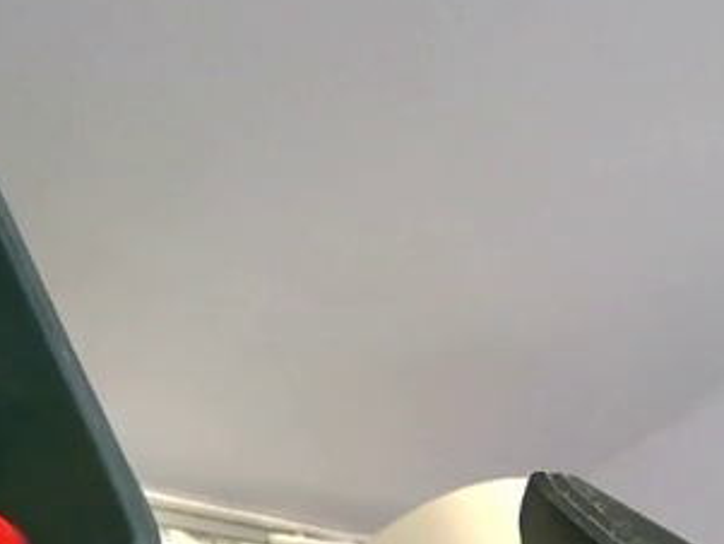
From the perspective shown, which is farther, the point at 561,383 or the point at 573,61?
the point at 561,383

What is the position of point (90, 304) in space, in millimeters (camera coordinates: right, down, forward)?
(-182, 22, 685)

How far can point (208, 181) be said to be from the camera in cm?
63.8

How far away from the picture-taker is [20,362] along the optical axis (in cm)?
36.4

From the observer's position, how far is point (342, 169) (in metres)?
0.667

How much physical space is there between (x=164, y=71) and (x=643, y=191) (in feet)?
1.250

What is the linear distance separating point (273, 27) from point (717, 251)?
18.54 inches

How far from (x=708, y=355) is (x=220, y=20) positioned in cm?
64.2

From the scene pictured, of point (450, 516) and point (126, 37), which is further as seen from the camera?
point (450, 516)

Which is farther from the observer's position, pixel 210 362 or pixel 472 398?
pixel 472 398

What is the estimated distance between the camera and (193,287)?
0.707 metres

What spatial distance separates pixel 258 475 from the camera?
35.96 inches

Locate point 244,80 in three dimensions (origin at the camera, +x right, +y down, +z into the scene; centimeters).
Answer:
(-6.7, -10.5, 58.9)

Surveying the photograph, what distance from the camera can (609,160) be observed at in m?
0.743

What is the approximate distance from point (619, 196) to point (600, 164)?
0.044 m

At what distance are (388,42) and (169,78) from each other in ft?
0.409

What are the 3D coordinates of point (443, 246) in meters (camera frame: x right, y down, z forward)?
(0.056, -0.017, 0.760)

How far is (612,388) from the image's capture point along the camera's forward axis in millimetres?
1003

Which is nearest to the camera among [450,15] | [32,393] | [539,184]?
[32,393]

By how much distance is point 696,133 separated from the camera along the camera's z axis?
752 millimetres

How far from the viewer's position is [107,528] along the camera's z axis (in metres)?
0.331

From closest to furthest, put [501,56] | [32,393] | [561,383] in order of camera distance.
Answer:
[32,393]
[501,56]
[561,383]

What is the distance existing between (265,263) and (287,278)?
0.025 m
